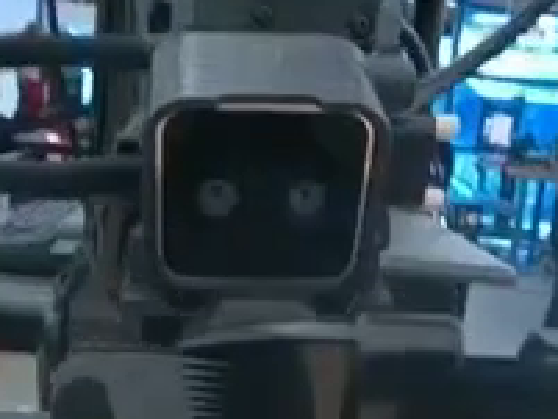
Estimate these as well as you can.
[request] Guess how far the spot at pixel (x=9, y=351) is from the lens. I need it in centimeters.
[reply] 86.5 cm
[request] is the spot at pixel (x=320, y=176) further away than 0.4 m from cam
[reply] nope
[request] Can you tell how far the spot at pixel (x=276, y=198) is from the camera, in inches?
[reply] 7.3 in
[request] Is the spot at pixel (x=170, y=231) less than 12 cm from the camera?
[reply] nope
